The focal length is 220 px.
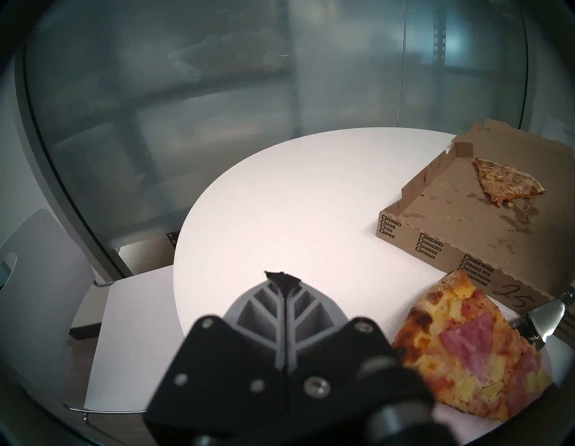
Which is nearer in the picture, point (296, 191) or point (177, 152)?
point (296, 191)

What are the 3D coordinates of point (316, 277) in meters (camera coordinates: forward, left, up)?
(0.279, -0.039, -0.072)

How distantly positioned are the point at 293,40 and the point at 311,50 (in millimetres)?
73

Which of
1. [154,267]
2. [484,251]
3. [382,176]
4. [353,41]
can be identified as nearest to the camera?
[484,251]

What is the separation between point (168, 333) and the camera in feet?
1.756

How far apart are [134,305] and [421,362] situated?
749mm

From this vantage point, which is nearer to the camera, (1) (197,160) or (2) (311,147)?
(2) (311,147)

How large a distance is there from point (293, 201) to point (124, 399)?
2.005 feet

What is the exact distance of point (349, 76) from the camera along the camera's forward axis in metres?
0.768

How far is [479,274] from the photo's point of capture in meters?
0.224

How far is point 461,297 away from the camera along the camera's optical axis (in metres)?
0.192

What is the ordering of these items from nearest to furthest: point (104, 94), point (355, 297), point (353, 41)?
point (355, 297) → point (104, 94) → point (353, 41)

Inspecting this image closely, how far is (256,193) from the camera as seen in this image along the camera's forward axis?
468 mm

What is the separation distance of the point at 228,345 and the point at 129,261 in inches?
44.34

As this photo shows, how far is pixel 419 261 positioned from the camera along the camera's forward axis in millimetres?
283

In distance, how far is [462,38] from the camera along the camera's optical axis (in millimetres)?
764

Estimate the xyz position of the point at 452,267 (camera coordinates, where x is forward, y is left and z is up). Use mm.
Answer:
(252, -210, -58)

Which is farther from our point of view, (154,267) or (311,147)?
(154,267)

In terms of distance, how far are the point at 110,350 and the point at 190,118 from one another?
0.749 m

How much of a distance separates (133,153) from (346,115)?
81.0 cm

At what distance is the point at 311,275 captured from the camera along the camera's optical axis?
284mm

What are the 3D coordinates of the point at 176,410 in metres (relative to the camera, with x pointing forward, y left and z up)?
(0.043, 0.026, -0.045)

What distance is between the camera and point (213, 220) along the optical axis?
406 mm
